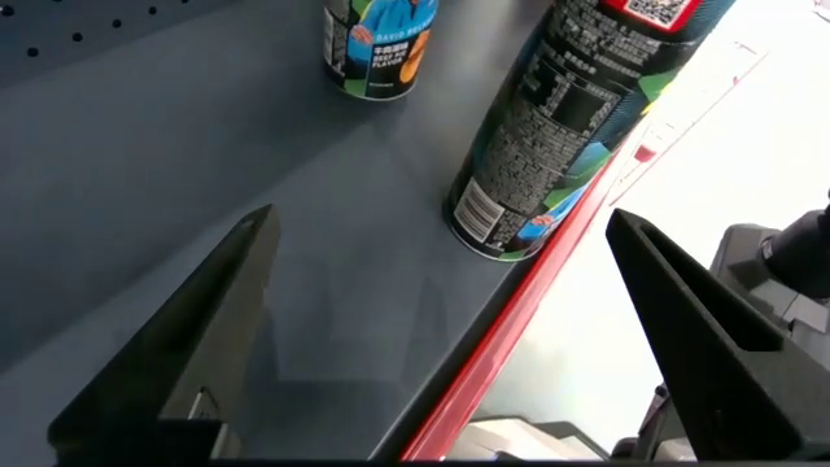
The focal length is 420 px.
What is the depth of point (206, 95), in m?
0.263
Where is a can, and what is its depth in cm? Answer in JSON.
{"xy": [376, 34], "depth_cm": 23.7}
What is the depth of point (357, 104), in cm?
28.5
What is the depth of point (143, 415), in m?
0.065
